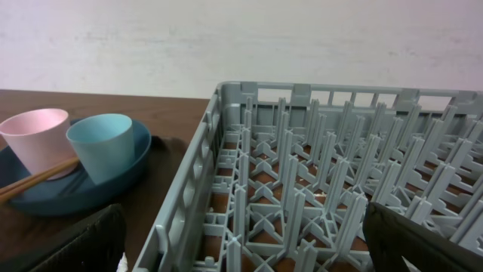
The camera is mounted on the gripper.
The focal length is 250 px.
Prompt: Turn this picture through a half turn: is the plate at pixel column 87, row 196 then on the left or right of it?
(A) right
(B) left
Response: A

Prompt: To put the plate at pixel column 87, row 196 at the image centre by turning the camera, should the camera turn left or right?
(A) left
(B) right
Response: A

